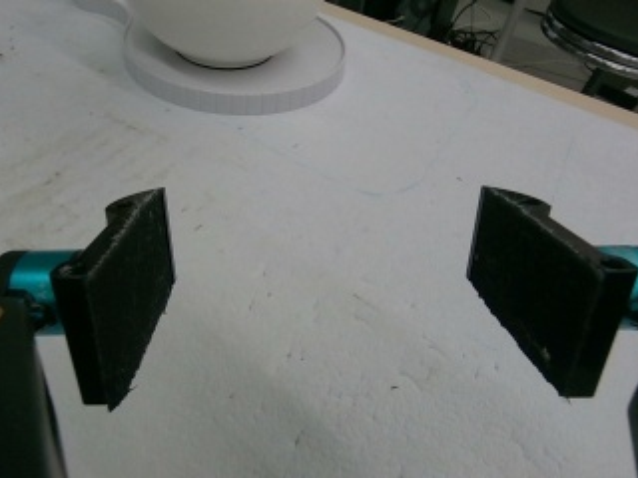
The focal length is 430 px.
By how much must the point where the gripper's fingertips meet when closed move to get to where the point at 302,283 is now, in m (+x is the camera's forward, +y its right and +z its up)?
(0.086, -0.008, -0.012)

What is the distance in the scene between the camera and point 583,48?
874mm

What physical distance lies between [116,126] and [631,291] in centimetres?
26.1

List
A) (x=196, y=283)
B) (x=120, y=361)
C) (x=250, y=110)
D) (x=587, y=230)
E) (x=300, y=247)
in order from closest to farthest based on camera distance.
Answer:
(x=120, y=361) < (x=196, y=283) < (x=300, y=247) < (x=587, y=230) < (x=250, y=110)

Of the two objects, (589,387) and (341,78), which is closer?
(589,387)

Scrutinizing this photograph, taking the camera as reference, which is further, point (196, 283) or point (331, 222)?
point (331, 222)

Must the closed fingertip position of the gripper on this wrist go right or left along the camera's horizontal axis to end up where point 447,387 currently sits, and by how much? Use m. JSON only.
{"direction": "right", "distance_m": 0.050}

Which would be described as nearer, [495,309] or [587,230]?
[495,309]

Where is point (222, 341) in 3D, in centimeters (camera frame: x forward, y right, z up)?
(17.4, -4.0, -4.2)

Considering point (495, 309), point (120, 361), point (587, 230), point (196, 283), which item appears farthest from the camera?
point (587, 230)

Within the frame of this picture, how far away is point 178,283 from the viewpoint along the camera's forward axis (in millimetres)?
188

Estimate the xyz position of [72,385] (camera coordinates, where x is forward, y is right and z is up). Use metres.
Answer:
(0.153, -0.091, -0.054)

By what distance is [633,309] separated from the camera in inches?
3.36

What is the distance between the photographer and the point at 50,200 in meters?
0.21

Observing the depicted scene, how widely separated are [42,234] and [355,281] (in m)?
0.15

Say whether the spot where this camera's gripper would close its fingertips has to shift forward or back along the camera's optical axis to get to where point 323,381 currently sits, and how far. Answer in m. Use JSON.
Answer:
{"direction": "forward", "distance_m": 0.056}

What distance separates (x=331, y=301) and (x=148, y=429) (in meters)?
0.09

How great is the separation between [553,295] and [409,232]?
14.2 cm

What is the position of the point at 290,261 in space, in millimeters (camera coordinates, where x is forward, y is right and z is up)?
(206, -14, -11)

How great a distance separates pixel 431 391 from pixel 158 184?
0.17 metres

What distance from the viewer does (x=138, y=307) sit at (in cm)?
9.1

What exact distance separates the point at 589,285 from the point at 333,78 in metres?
0.27

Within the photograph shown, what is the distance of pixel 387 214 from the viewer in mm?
237

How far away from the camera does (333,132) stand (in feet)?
0.92

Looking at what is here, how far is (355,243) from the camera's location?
0.720 ft

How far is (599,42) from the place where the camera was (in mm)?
859

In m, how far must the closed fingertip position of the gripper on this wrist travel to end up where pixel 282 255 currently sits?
0.10
